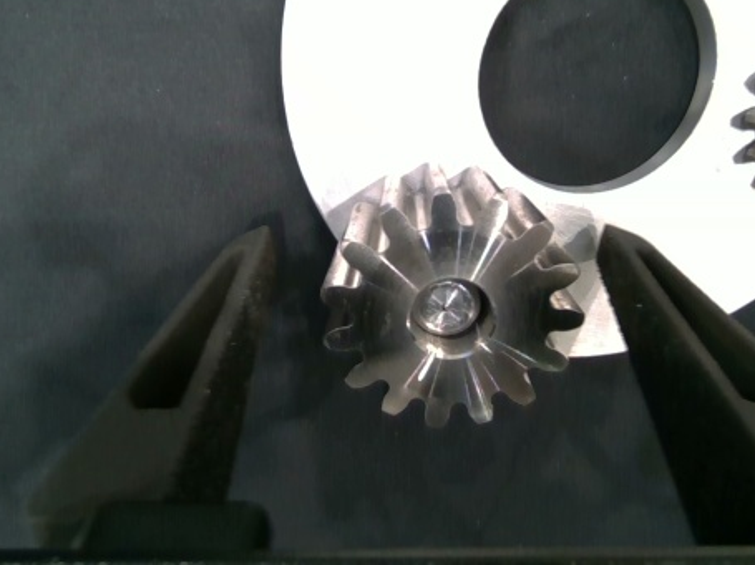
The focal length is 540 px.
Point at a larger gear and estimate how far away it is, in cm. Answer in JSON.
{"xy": [450, 275], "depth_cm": 10.1}
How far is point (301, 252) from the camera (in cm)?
14.1
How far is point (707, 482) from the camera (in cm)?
8.2
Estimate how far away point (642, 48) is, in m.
0.120
